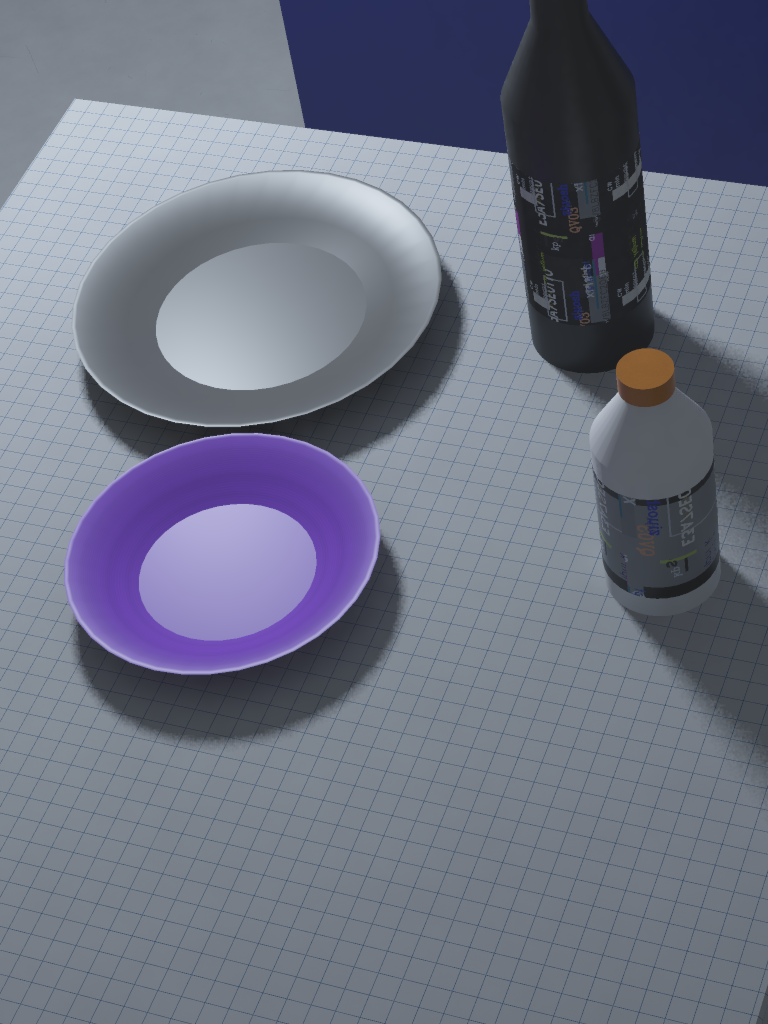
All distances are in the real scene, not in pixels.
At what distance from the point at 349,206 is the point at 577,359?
211 mm

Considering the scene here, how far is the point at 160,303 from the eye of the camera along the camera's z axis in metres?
1.61

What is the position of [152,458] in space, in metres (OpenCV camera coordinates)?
(-0.138, -0.032, 1.490)

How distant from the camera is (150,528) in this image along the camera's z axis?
1.47 meters

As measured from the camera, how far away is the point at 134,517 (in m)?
1.48

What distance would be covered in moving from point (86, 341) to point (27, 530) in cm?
14.2

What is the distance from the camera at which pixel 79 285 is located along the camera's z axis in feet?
5.26

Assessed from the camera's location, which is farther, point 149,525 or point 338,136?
point 338,136

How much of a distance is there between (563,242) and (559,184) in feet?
0.14

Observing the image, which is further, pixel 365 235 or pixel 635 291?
pixel 365 235

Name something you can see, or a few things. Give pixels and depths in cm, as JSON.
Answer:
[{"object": "bottle", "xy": [655, 490], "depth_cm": 131.0}]

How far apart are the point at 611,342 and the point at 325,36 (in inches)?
28.14

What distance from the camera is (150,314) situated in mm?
1604

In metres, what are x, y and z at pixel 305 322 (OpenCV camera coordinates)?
(-0.050, -0.120, 1.580)

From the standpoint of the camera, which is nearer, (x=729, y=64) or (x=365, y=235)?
(x=365, y=235)

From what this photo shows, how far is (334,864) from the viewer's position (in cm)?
130.3

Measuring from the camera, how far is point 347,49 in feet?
6.98

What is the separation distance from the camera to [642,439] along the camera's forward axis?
1.30 m
